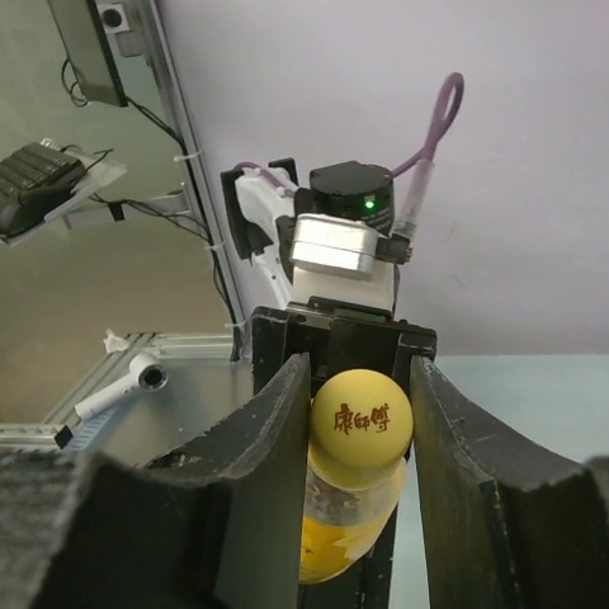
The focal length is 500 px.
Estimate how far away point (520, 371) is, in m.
0.82
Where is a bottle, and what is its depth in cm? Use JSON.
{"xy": [359, 438], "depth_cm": 13.1}
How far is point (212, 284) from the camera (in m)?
1.03
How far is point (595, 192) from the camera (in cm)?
75.8
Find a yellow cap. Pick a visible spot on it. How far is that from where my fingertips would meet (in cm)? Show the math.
Where the fingertips would meet: pixel (363, 364), depth ≈ 14.9 cm
Yellow cap: pixel (359, 411), depth ≈ 13.4 cm
Forward = object depth - fingertip depth = 13.4 - 14.9 = -1.5 cm
Right of the fingertips ≈ -0.1 cm
Down from the fingertips ≈ 1.1 cm
Straight-line distance = √(forward² + right² + down²) = √((-1.5)² + (-0.1)² + 1.1²) = 1.9 cm
